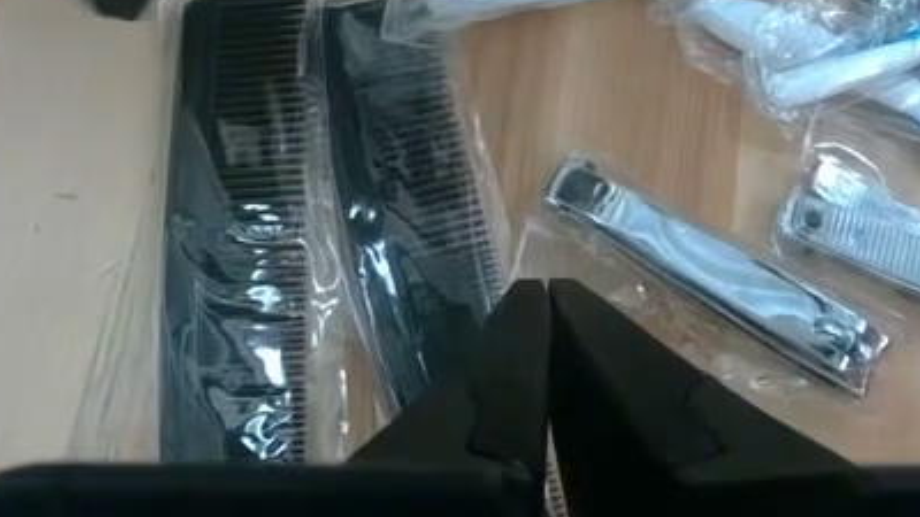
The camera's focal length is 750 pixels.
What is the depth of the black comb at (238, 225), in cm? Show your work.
Real span ~ 2.9 cm
Edge pixels: (166, 223), (304, 227)
Span in pixels = sqrt((304 - 166)**2 + (227 - 223)**2) = 138 px
Depth = focal length * real span / span in pixels = 750 * 2.9 / 138 = 15.8 cm
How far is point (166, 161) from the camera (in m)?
0.161
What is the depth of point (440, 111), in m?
0.170
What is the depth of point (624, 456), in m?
0.067
